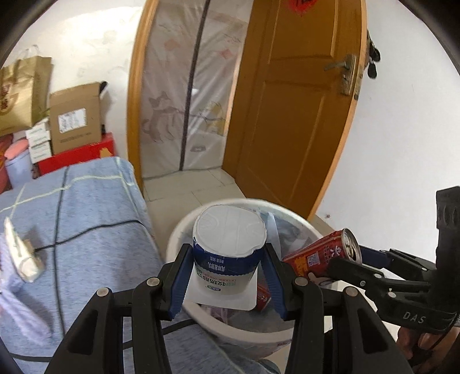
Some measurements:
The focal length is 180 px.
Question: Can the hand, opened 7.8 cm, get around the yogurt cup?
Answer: yep

